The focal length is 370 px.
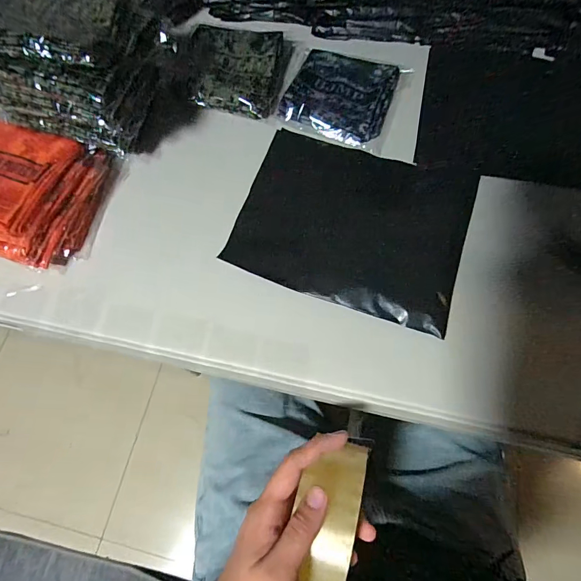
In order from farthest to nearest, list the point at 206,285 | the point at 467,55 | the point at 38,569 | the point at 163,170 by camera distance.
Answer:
1. the point at 38,569
2. the point at 467,55
3. the point at 163,170
4. the point at 206,285

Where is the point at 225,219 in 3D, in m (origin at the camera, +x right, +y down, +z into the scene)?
(-0.071, -0.078, 0.409)

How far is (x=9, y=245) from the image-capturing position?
1.170 ft

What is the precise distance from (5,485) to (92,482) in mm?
238

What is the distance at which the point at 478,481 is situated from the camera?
1.478ft

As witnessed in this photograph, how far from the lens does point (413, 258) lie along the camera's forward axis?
379 millimetres

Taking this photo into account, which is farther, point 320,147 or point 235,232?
point 320,147

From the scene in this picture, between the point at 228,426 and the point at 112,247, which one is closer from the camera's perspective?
the point at 112,247

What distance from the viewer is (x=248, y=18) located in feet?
1.703

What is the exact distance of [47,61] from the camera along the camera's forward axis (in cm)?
32.1

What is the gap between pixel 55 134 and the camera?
15.73 inches

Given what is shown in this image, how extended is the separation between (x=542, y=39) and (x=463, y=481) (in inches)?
21.96

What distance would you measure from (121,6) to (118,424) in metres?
1.002

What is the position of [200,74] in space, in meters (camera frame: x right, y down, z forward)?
(-0.109, -0.263, 0.454)

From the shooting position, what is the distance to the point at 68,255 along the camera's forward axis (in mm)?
390

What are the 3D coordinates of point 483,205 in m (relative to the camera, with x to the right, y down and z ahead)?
(0.210, -0.092, 0.406)

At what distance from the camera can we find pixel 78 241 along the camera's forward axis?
397 millimetres

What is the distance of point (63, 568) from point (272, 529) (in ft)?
3.274

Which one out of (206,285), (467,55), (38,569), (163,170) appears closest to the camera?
(206,285)

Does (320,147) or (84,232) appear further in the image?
(320,147)

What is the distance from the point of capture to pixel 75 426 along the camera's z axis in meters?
1.056

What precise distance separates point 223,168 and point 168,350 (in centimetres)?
21.8

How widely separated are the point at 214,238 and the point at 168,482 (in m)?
0.858
